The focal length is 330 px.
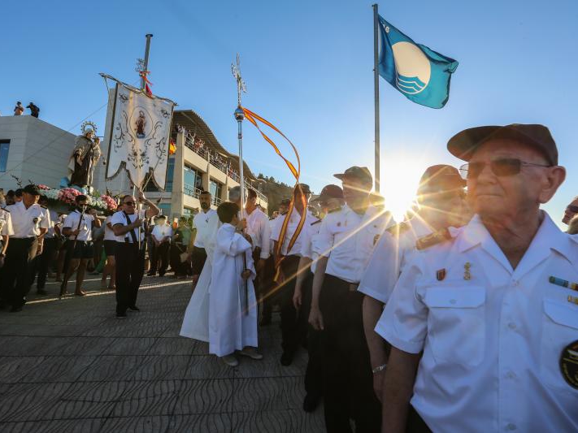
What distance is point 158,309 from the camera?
650 centimetres

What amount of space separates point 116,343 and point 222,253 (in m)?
1.87

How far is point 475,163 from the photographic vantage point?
1.49 metres

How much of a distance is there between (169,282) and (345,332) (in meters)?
8.84

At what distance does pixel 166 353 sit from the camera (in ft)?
13.9

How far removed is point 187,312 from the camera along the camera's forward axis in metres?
4.55

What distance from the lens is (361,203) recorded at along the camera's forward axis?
3.02 meters

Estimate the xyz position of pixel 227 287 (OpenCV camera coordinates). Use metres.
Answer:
(-0.79, 0.92, 4.26)

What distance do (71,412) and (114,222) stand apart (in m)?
3.65

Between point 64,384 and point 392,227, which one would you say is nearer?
point 392,227

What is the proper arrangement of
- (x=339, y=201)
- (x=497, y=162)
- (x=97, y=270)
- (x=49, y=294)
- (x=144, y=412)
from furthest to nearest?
(x=97, y=270), (x=49, y=294), (x=339, y=201), (x=144, y=412), (x=497, y=162)

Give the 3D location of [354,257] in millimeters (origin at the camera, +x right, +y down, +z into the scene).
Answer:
(555, 354, 2808)

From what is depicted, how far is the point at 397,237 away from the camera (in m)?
2.16

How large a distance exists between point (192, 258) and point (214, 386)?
3875mm

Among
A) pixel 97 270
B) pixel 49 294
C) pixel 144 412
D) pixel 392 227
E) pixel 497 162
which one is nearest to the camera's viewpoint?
pixel 497 162

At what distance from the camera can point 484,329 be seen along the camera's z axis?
1200 millimetres

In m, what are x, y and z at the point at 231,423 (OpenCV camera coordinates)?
(-0.48, 1.75, 2.80)

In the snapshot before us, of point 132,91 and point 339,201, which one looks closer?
point 339,201

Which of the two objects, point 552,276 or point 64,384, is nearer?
point 552,276

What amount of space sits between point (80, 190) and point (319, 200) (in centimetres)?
1076

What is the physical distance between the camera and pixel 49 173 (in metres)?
22.6

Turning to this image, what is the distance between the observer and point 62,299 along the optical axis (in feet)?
23.0

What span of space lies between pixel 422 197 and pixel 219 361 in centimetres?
324
